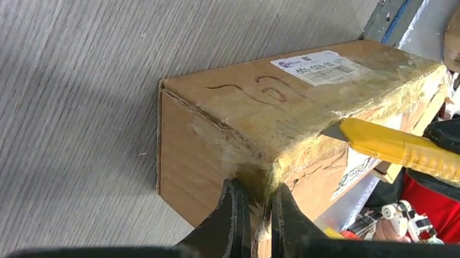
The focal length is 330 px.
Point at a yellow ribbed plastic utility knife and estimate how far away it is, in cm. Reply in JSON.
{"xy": [414, 152], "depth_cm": 14.4}
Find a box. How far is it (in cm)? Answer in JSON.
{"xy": [246, 123], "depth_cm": 13.5}
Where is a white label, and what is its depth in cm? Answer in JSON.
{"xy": [322, 68], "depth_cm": 20.6}
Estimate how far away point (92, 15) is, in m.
0.116
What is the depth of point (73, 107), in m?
0.127
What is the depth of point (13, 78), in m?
0.107
